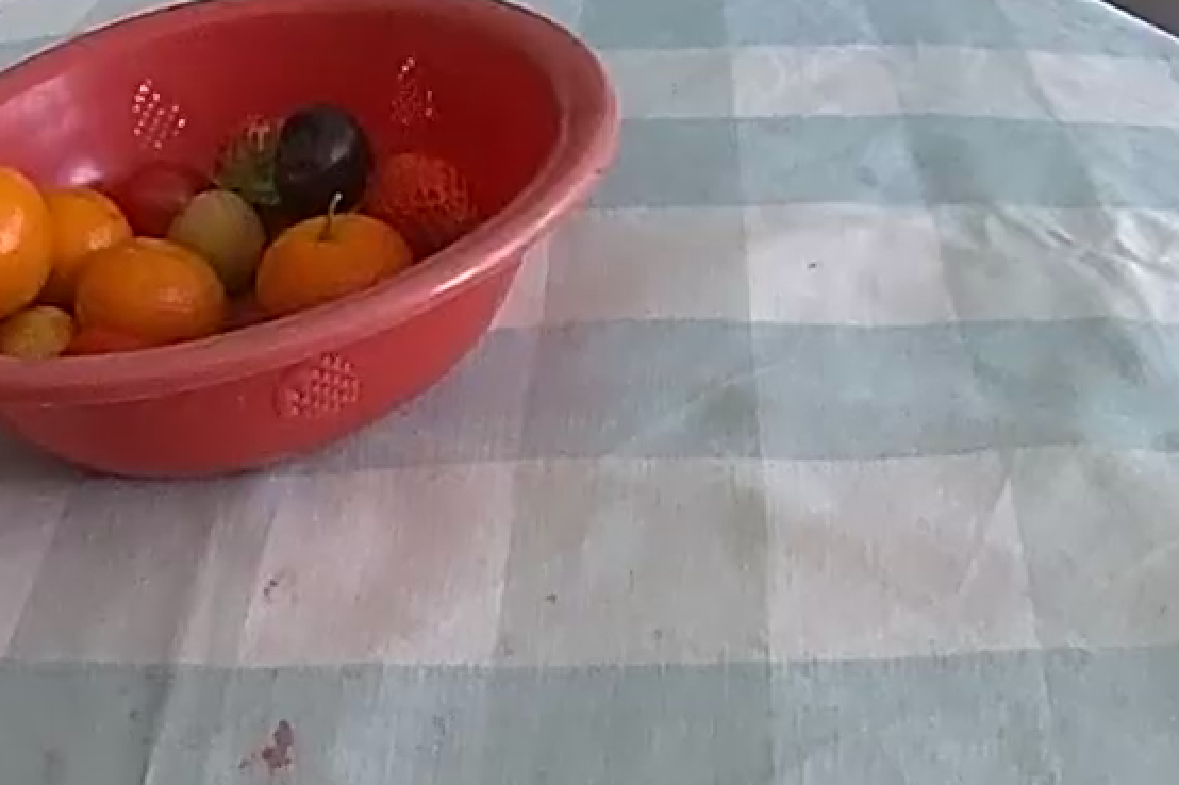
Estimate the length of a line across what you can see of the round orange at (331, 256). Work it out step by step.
True size ≈ 3.7 cm
Endpoints: (255, 282), (400, 234)
Size in pixels = √((400 - 255)² + (282 - 234)²) = 153 px
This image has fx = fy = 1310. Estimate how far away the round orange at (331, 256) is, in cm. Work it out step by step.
Distance from the camera = focal length × true size / size in pixels = 1310 × 3.7 / 153 = 31.7 cm
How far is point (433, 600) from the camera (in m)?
0.27
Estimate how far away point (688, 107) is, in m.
0.40
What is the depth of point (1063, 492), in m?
0.27
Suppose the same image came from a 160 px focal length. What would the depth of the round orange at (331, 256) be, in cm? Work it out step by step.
Distance from the camera = focal length × true size / size in pixels = 160 × 3.7 / 153 = 3.9 cm
